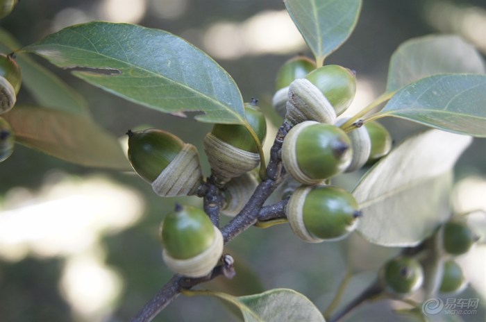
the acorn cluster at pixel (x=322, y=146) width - 29 millimetres
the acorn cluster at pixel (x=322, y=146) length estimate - 48 millimetres
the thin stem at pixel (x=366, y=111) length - 18 millimetres
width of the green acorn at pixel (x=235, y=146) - 16 millimetres
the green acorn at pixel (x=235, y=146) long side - 24 millimetres
